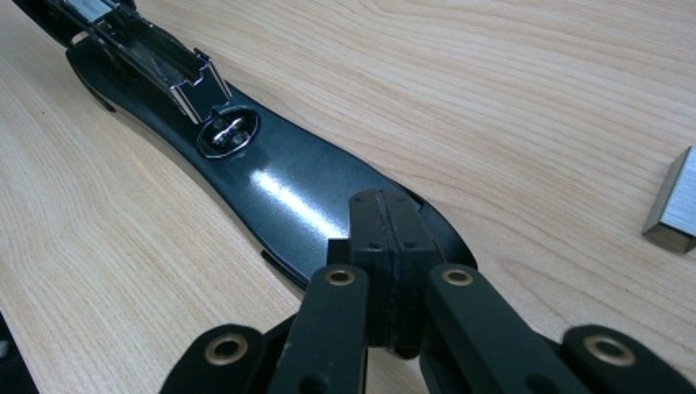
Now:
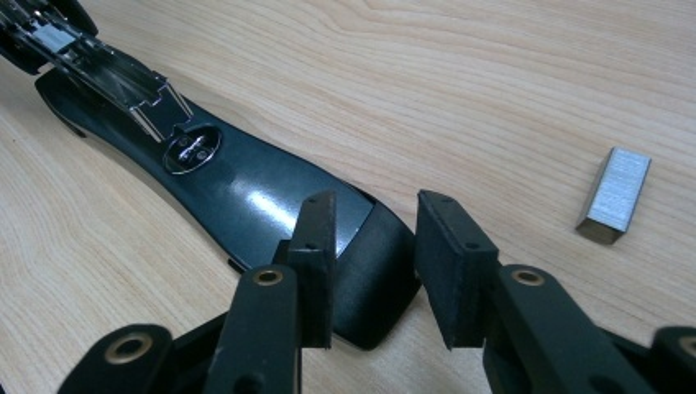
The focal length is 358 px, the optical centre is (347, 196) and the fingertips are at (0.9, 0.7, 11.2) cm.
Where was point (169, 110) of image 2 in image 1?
[210, 91]
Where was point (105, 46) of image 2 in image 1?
[143, 19]
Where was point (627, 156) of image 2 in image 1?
out of view
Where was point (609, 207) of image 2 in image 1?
[687, 212]
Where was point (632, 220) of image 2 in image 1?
out of view
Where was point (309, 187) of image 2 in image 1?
[352, 182]
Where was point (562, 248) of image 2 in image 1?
[626, 254]
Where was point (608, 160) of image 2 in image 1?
[684, 160]
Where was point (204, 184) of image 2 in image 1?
[240, 171]
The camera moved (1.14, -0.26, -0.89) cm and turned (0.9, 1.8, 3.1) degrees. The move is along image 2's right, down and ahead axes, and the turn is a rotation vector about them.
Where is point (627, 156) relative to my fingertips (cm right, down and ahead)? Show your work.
Same point in image 1: out of view, so can't triangulate
Depth by eye ≈ 13.1 cm
Right of the camera ≈ 10.4 cm
Down from the camera ≈ -1.5 cm
Offset = (right, down, depth) - fingertips = (10.4, -1.5, 13.1) - (0.9, 0.7, 11.2) = (9.5, -2.2, 1.9) cm
Between the fingers? no
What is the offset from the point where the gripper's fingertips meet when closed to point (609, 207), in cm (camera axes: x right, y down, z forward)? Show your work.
Same point in image 1: (687, 212)
Lens distortion: small
With the camera's turn undone = (687, 212) rotated by (-0.9, -1.8, -3.1) degrees = (667, 199)
Disparity in x = 667 - 609 = 58 px
Pixels from centre = 667 - 347 = 320 px
Depth = (focal length × move right - pixels from centre × move ahead) / disparity = (358 × 1.14 - 320 × (-0.89)) / 58 = (408.12 - (-284.8)) / 58 = 692.92 / 58 = 11.9 cm
Right of the camera = (x - centre x) × depth / focal length = (609 - 347) × 11.9 / 358 = 8.7 cm
Down from the camera = (y - centre y) × depth / focal length = (207 - 196) × 11.9 / 358 = 0.4 cm
Offset = (right, down, depth) - fingertips = (8.7, 0.4, 11.9) - (0.9, 0.7, 11.2) = (7.8, -0.3, 0.7) cm
Between the fingers? no
